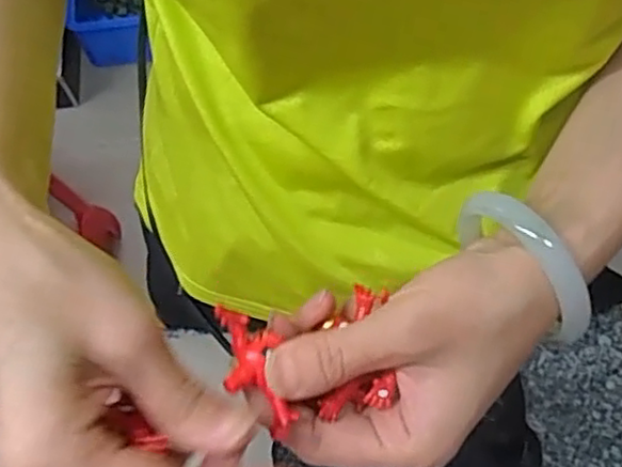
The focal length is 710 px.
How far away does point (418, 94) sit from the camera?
317mm

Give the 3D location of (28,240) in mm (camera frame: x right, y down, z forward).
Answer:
(-92, 2, 237)

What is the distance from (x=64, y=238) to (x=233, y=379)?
0.244 feet

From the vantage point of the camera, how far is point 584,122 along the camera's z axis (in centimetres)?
31.1

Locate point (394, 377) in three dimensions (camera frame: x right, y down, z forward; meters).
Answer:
(0.030, 0.052, 0.259)

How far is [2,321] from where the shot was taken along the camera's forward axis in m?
0.225

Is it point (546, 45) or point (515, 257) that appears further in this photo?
point (546, 45)

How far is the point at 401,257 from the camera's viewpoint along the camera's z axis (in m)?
0.368

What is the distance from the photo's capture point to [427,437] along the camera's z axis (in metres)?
0.249

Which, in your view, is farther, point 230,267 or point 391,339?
point 230,267

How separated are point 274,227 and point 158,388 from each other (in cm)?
15.2

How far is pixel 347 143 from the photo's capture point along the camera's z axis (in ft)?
1.066

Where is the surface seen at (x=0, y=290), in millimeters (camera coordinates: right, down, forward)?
(-97, 18, 230)

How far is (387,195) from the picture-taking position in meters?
0.335

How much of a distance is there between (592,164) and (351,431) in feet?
0.469

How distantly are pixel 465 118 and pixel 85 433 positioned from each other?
0.211 m

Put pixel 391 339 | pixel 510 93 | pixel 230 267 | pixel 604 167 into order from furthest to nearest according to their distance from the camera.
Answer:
pixel 230 267, pixel 510 93, pixel 604 167, pixel 391 339

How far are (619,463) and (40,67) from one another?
51.4 centimetres

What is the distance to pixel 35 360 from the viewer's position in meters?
0.215

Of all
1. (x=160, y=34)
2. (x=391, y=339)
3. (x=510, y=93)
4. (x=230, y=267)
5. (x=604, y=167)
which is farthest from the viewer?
(x=230, y=267)

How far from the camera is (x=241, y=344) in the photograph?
0.255 meters

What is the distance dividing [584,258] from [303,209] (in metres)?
0.156

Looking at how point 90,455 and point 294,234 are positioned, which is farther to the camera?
point 294,234
